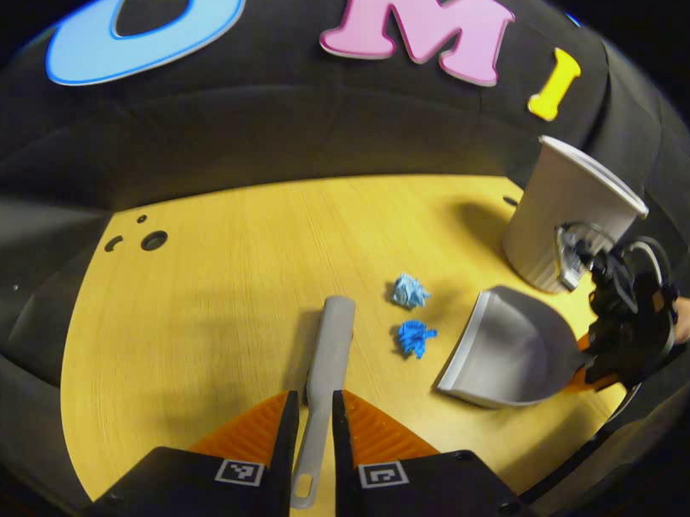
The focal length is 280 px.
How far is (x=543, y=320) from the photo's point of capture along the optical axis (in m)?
0.330

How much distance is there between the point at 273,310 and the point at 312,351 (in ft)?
0.255

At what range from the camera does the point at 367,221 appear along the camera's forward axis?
0.482 metres

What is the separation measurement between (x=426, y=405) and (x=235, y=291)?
29.3 centimetres

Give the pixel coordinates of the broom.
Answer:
(324,367)

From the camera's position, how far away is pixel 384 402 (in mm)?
264

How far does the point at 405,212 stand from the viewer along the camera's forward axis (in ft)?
1.699

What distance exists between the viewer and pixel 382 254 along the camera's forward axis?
1.408ft

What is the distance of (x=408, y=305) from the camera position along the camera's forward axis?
364 mm

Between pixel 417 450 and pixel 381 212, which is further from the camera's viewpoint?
pixel 381 212

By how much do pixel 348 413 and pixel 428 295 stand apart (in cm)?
29.3

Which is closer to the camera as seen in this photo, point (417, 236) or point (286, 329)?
point (286, 329)

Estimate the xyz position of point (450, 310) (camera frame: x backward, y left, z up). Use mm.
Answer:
(-369, -156, -83)

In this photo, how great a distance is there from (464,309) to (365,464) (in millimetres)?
348

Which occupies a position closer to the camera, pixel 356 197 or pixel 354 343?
pixel 354 343

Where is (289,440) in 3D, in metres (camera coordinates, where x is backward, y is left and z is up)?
(-0.085, 0.020, -0.083)

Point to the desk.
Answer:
(201, 299)

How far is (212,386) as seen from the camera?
24.4cm

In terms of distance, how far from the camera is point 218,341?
282mm
